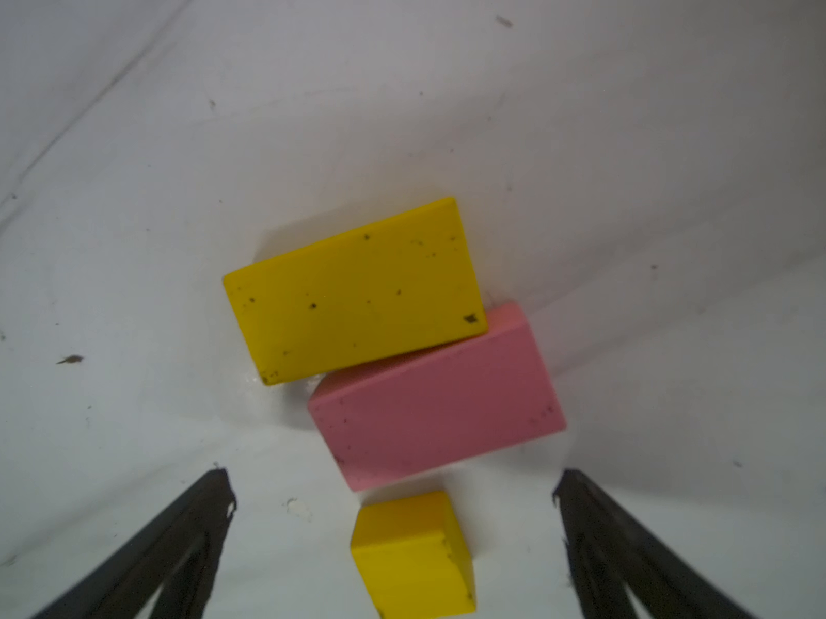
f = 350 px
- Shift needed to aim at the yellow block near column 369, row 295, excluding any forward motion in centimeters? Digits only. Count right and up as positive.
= [-0.6, +5.1]
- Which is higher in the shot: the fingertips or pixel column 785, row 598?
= the fingertips
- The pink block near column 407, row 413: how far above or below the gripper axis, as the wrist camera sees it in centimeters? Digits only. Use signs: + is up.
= +2.2
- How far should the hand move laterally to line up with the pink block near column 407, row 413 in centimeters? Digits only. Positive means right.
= +0.4
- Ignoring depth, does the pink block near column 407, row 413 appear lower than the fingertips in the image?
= no
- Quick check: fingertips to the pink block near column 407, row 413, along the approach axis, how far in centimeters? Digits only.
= 0.6
